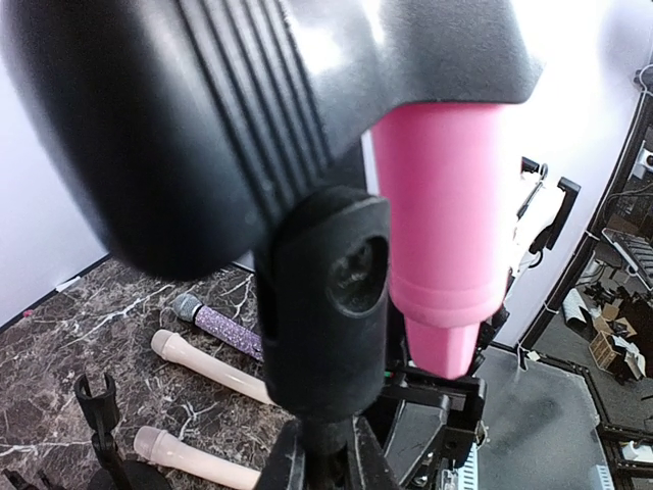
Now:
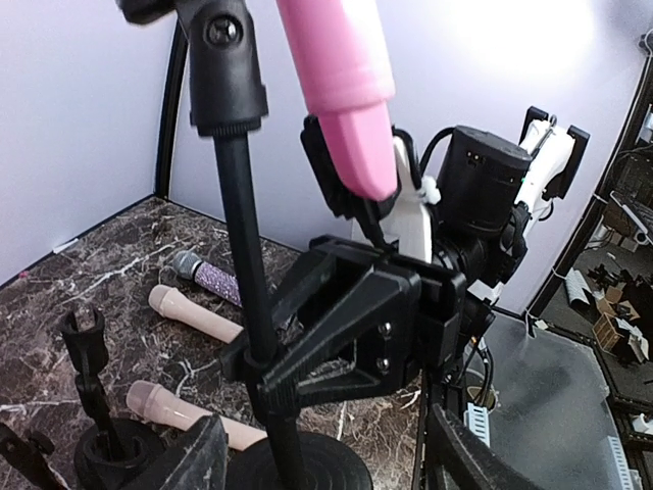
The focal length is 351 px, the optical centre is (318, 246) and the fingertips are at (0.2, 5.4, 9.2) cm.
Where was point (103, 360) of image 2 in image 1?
[115, 419]
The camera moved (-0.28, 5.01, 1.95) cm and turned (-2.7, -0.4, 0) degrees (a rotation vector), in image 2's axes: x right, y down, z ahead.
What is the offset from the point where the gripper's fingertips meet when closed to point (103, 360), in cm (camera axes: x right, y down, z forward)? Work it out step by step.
Match in image 1: (115, 419)
Lens distortion: too large to triangulate
Estimated depth ≈ 24.8 cm
Right of the camera ≈ -18.2 cm
Down from the camera ≈ 9.7 cm
Offset = (right, down, depth) - fingertips = (-18.2, 9.7, 24.8) - (0.2, 5.4, 9.2) = (-18.4, 4.3, 15.6) cm
Is that point where the fingertips would close? no
